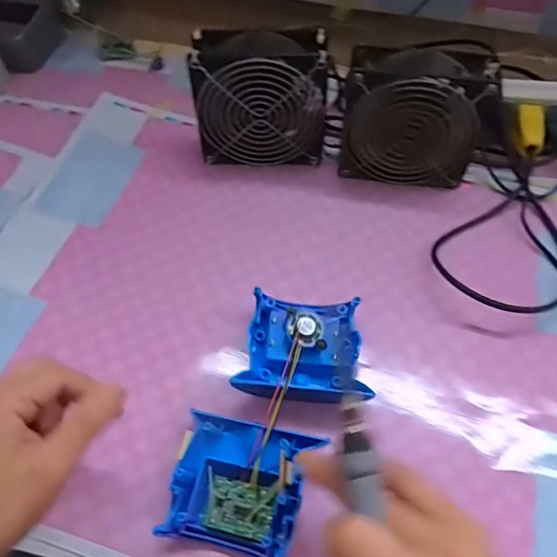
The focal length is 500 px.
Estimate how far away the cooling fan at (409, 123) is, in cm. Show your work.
Opposite edges: (344, 96), (498, 96)
True span ≈ 14.0 cm
Apparent span = 498 − 344 = 154 px
Distance = focal length × true span / apparent span = 500 × 14.0 / 154 = 45.5 cm
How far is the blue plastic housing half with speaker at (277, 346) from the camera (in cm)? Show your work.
Opposite edges: (247, 344), (361, 344)
True span ≈ 8.5 cm
Apparent span = 361 − 247 = 114 px
Distance = focal length × true span / apparent span = 500 × 8.5 / 114 = 37.3 cm
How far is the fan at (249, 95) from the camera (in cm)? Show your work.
Opposite edges: (191, 90), (327, 90)
True span ≈ 12.7 cm
Apparent span = 327 − 191 = 136 px
Distance = focal length × true span / apparent span = 500 × 12.7 / 136 = 46.7 cm
